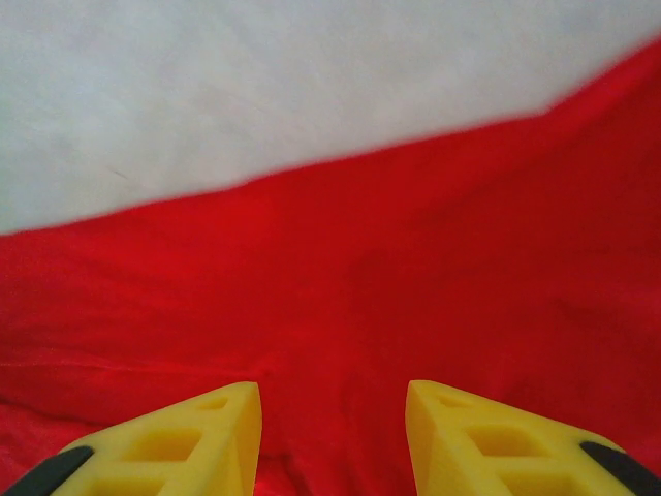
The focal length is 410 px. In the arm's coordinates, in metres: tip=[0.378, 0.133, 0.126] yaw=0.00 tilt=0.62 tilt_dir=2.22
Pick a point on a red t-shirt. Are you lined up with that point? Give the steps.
Red t-shirt: at (341, 310)
Going straight down, the gripper lands at: (419, 329)
Offset right in the picture ≈ -0.038 m
Offset up in the picture ≈ 0.008 m
Picture right, in the arm's axes = (cos(yaw), sin(yaw)) = (cos(0.00), sin(0.00)) = (1.000, 0.000)
Picture up, in the arm's axes = (-sin(yaw), cos(yaw)) = (0.000, 1.000)
Move = offset right · picture right + offset up · picture up = -0.038 · (1.000, 0.000) + 0.008 · (0.000, 1.000) = (-0.038, 0.008) m
Target = tip + move = (0.378, 0.133) + (-0.038, 0.008) = (0.340, 0.141) m
Length of the move = √((-0.038)² + 0.008²) = 0.039 m
Lined up (within 0.02 m)? 0.039 ≥ 0.02, so no
